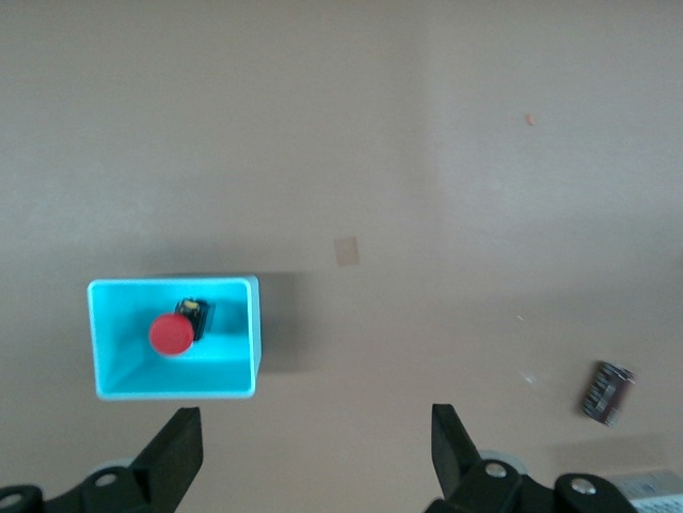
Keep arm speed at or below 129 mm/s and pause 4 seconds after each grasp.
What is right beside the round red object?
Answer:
A small black object
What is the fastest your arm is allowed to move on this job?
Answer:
129 mm/s
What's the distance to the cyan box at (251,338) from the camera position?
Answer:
about 36.9 cm
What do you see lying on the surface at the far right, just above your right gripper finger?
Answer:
A small dark block-like object with pale markings
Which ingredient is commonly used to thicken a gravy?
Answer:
Flour or cornstarch
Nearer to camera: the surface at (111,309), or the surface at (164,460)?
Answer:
the surface at (164,460)
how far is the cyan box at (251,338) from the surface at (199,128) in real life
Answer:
about 21.6 cm
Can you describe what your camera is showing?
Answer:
Looking down at a plain greyish surface, I see an open cyan box holding a round red item and a small black item, a separate dark object to the right, and black gripper fingers along the bottom edge.
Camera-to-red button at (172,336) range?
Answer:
about 35.7 cm
